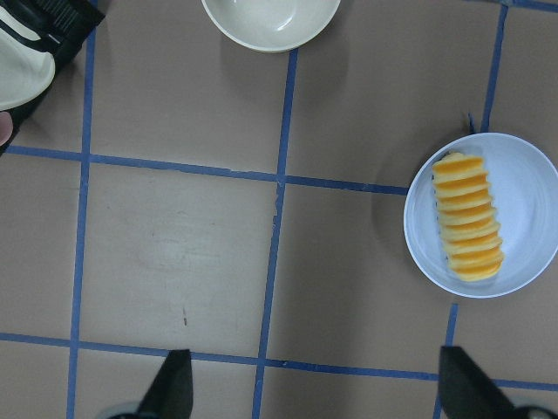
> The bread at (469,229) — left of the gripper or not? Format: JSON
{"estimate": false}
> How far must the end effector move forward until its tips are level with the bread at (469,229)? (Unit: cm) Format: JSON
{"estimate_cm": 31.2}
